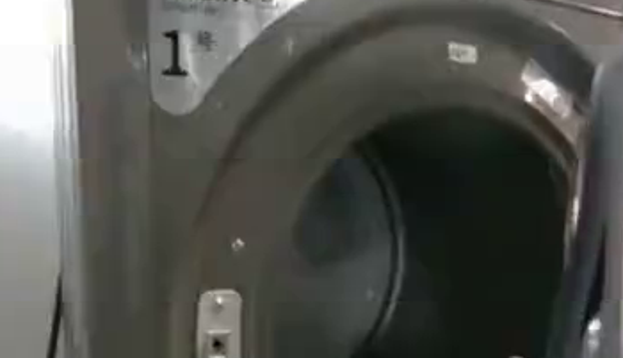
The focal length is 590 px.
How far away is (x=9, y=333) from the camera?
101.1cm

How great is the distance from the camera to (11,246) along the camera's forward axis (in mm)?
1012

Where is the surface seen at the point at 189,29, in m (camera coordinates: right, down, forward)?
(-0.086, -0.106, 0.440)

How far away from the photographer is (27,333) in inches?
40.20

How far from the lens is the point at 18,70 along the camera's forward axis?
101.5cm

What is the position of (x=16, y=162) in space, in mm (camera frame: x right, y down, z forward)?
(-485, -24, 1015)

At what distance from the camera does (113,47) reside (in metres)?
0.43

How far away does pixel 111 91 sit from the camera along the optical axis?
427 millimetres

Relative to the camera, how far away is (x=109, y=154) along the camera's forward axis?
1.407 ft

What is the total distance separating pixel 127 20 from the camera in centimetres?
42.8

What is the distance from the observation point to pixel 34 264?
1024mm
